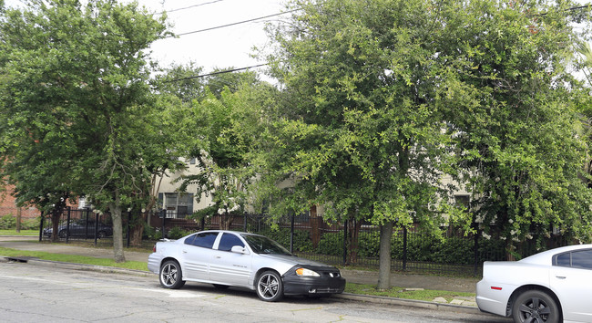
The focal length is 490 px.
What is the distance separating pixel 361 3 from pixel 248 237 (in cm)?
626

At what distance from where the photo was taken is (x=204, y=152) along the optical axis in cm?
2286

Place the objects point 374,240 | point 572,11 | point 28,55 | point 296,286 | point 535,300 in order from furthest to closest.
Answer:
point 374,240 > point 28,55 > point 572,11 > point 296,286 > point 535,300

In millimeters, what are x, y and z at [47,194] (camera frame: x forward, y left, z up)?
(25781, 13103, -1755)

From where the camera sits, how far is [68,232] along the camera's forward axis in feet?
88.2

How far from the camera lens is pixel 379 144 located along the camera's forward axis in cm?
1110

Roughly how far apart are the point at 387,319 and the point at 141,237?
18.6m

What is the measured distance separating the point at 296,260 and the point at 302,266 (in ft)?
1.47

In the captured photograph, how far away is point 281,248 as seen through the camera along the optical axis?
12148 mm

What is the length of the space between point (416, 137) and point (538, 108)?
286 centimetres

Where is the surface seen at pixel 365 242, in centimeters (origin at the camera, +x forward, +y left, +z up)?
(1933, -276, -319)

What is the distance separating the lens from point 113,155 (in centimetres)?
1664

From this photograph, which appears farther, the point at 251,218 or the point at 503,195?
the point at 251,218

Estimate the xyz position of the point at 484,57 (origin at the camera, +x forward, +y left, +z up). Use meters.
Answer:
(11.39, -4.41, 2.43)

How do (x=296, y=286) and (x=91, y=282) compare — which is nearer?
(x=296, y=286)

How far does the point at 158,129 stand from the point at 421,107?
35.0ft

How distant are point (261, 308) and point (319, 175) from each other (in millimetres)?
3922

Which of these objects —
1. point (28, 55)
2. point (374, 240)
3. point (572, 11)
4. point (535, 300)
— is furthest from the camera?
point (374, 240)

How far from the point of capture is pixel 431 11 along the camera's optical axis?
1155 centimetres

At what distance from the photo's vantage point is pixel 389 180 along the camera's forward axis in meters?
11.5

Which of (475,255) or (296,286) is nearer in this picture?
(296,286)

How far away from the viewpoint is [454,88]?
33.6 ft

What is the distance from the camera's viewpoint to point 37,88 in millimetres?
15367
